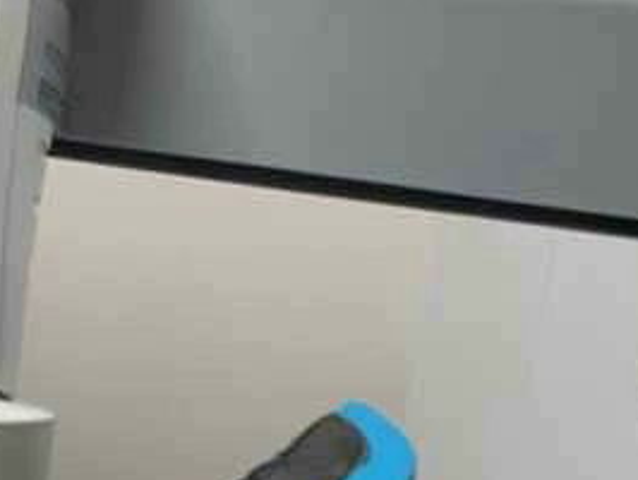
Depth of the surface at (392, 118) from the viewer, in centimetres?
19.2

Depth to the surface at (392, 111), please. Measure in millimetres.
192

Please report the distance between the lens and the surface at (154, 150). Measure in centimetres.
19.5

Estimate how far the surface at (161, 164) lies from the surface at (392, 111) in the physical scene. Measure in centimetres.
4.5

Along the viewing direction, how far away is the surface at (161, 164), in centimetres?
20.2

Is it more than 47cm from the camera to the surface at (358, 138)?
No

